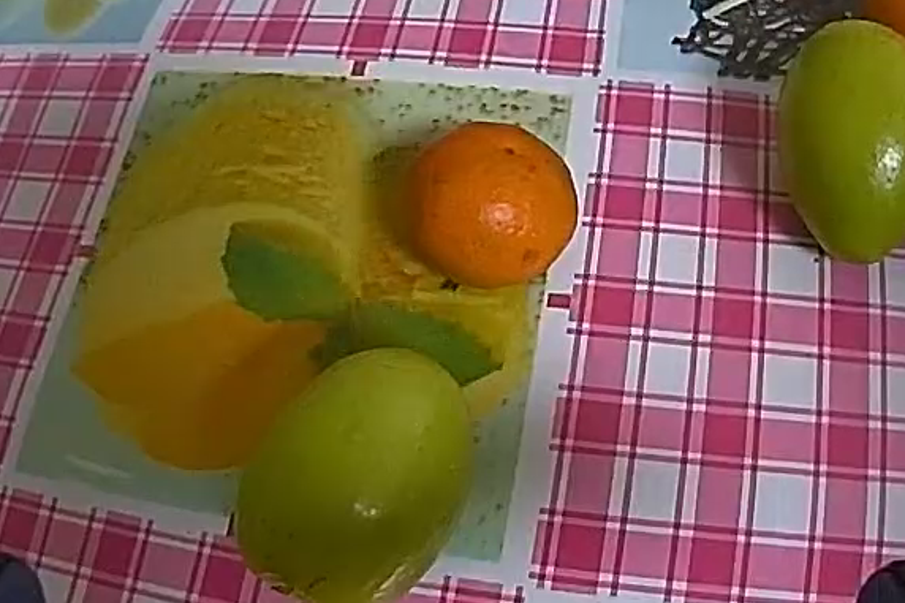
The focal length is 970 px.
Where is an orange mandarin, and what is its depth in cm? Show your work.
Pixel: (491, 201)
Edge pixels: (394, 206), (578, 206)
Size in the image = 578 − 394 = 184 px
True size ≈ 3.7 cm
Distance = focal length × true size ÷ size in the image = 970 × 3.7 ÷ 184 = 19.5 cm
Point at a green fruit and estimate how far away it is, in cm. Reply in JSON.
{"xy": [863, 138], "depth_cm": 18.2}
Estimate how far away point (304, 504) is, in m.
0.162
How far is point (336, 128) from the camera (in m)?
0.238
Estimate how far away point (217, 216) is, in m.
0.231
